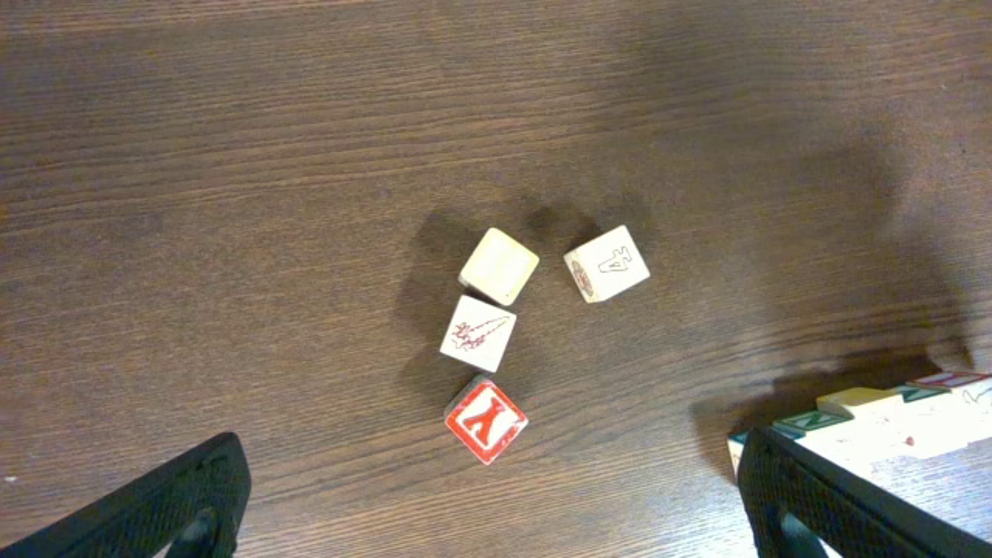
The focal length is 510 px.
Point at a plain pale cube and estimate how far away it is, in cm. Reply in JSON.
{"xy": [499, 265], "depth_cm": 25.2}
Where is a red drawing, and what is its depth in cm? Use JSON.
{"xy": [476, 332], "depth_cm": 24.8}
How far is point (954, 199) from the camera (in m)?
0.322
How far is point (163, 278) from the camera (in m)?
0.264
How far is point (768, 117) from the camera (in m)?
0.313
